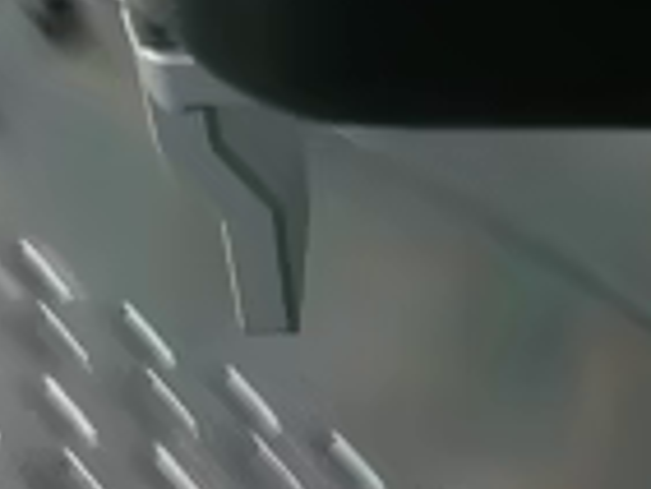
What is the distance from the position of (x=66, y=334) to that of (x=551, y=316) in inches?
3.46

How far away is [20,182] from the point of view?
0.237 metres

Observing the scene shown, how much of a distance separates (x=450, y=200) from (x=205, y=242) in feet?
0.171

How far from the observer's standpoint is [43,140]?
246 mm

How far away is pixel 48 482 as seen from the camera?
7.89 inches

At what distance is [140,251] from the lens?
0.235 meters

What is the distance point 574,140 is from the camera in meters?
0.292

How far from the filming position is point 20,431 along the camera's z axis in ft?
0.672

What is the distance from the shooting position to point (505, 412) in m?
0.235

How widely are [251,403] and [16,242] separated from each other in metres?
0.046

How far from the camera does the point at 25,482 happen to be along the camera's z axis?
0.199m

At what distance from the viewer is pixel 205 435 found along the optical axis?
0.213 m

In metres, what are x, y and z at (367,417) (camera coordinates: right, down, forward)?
(0.007, 0.028, 0.225)

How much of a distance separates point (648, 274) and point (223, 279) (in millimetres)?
87

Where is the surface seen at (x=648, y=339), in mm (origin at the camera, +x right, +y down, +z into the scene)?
(60, 18, 258)

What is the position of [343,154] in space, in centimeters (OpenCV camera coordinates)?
(0.4, -1.7, 26.7)
